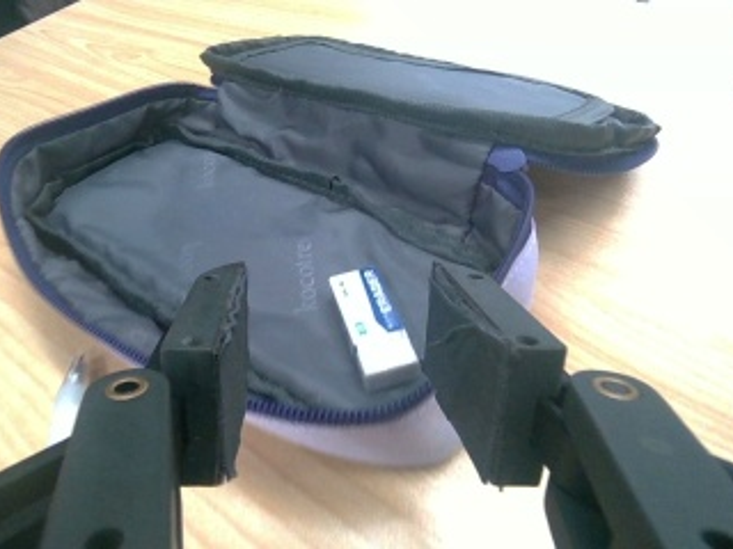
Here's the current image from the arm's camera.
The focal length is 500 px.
Which has more distance from the camera: the small white eraser or the pencil case?
The pencil case.
I'm wondering whether the small white eraser is less wide than 3 cm. Reply YES or NO.
YES.
